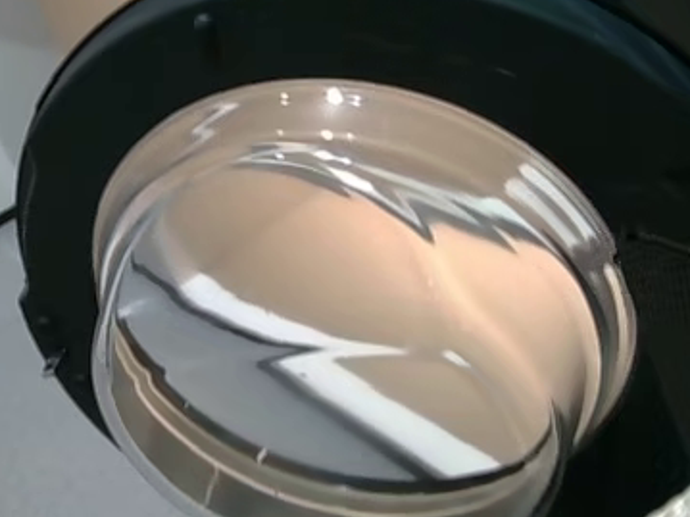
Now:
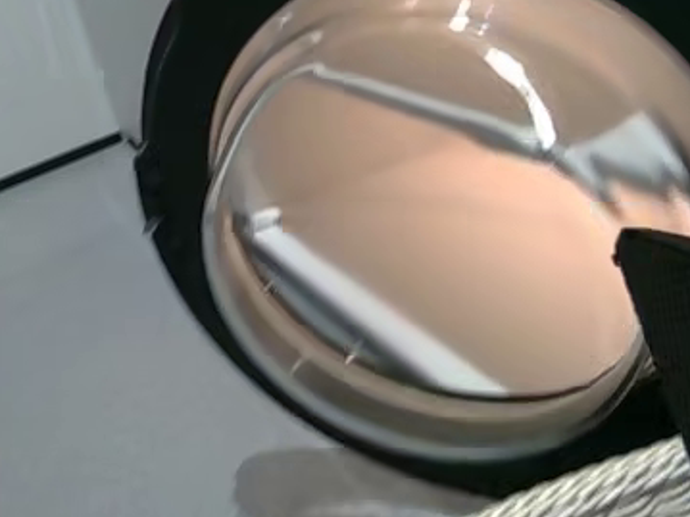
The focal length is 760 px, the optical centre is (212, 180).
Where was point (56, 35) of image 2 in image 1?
out of view
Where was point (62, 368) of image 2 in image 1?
[3, 467]
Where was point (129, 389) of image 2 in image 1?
[76, 479]
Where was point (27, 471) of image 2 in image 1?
out of view
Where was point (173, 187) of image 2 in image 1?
[63, 324]
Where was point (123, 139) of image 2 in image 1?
hidden
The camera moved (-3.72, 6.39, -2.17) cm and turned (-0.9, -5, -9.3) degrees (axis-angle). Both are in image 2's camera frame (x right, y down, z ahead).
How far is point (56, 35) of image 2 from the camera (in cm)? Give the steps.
Match in image 1: out of view, so can't triangulate
Depth by eye ≈ 168.9 cm
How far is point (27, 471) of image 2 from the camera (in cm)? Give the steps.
Match in image 1: out of view, so can't triangulate
Depth by eye ≈ 92.5 cm
